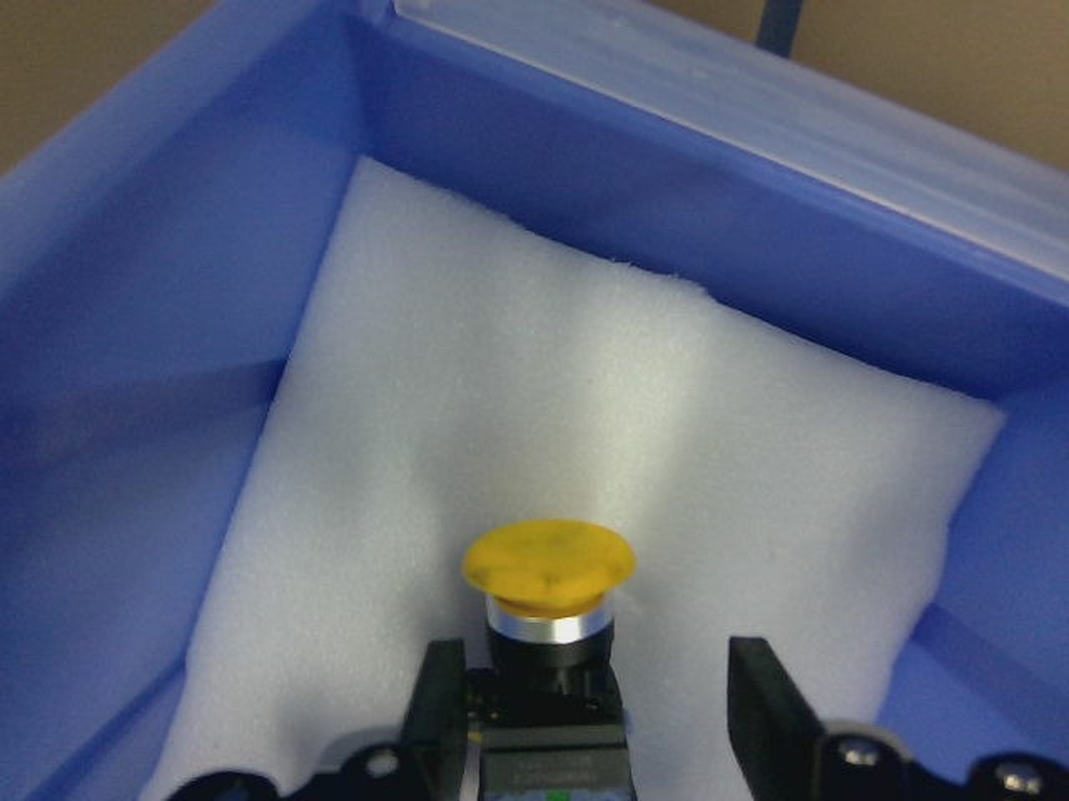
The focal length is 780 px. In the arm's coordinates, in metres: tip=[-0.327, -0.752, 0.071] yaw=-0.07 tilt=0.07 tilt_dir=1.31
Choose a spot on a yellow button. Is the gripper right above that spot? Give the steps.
Yellow button: at (547, 571)
Where the gripper would land: (591, 660)
Error right in the picture ~ -0.009 m
Error up in the picture ~ 0.019 m
Picture right, in the arm's axes = (cos(yaw), sin(yaw)) = (cos(-0.07), sin(-0.07)) = (0.998, -0.070)
Picture up, in the arm's axes = (-sin(yaw), cos(yaw)) = (0.070, 0.998)
Move = error right * picture right + error up * picture up = -0.009 * (0.998, -0.070) + 0.019 * (0.070, 0.998) = (-0.008, 0.020) m
New position = tip + move = (-0.327, -0.752) + (-0.008, 0.020) = (-0.335, -0.732) m
Distance to move = sqrt((-0.008)**2 + 0.020**2) = 0.022 m
Lined up (within 0.02 m)? 0.022 >= 0.02, so no
